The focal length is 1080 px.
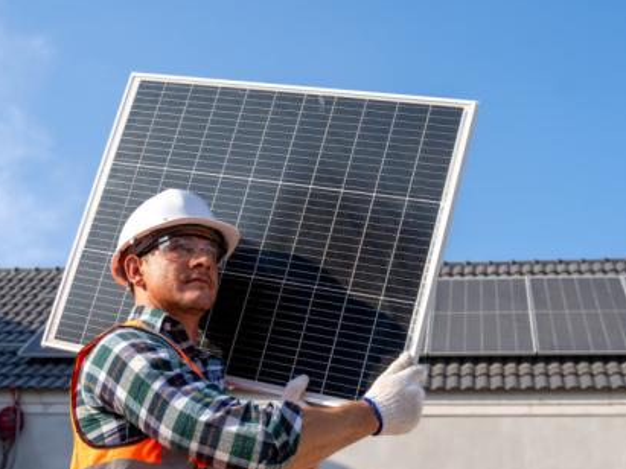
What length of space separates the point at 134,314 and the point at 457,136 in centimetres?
234

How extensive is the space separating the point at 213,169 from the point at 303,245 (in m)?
0.82

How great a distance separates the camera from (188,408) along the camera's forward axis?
9.32 ft

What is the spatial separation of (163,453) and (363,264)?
2119mm

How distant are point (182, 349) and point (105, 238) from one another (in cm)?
197

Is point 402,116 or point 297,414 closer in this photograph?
point 297,414

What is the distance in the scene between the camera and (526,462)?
10.4 meters

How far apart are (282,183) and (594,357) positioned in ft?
22.5

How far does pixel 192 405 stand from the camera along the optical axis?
285 cm

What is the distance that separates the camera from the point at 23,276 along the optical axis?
1579 cm

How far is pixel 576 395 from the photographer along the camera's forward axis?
415 inches

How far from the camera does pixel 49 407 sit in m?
11.3

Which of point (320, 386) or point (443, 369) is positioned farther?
point (443, 369)

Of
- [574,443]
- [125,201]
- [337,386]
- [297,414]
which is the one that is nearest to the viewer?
[297,414]

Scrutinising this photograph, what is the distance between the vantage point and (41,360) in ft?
39.3

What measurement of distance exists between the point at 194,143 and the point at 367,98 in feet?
3.14

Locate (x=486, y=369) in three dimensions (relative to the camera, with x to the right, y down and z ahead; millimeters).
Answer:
(1811, 1406, 11172)

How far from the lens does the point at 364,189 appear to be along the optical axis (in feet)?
17.7

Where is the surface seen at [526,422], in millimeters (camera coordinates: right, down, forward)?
(2104, 1855, 10546)

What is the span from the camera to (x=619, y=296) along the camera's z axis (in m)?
12.9

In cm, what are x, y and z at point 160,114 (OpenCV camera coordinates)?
(-82, -65, 586)

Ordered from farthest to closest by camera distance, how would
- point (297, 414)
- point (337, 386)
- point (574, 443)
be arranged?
point (574, 443)
point (337, 386)
point (297, 414)

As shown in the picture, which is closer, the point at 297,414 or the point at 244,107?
the point at 297,414
